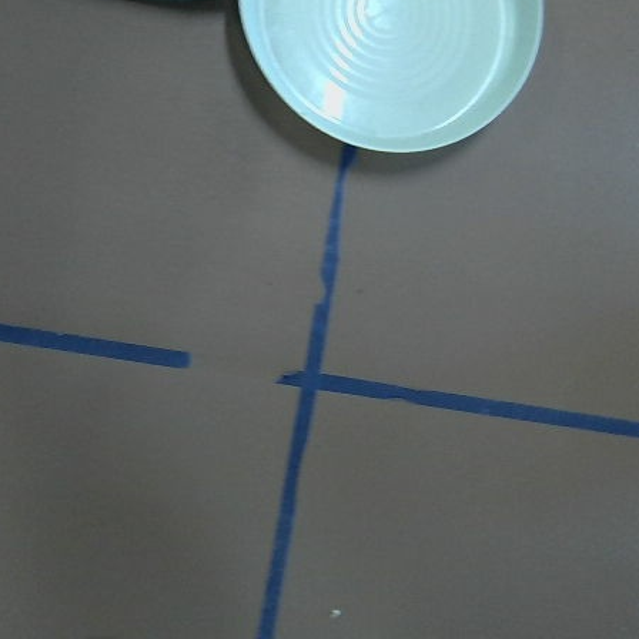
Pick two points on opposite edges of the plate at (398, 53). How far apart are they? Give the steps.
Physical size ≈ 17.8 cm
Opposite edges: (253, 53), (537, 53)
Apparent size = 537 - 253 = 284 px
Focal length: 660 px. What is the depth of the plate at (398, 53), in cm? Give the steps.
Distance = focal length * physical size / apparent size = 660 * 17.8 / 284 = 41.4 cm
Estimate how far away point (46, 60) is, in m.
0.377
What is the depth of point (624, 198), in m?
0.426
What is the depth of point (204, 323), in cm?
38.3
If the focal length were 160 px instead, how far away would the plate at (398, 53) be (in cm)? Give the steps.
Distance = focal length * physical size / apparent size = 160 * 17.8 / 284 = 10.0 cm
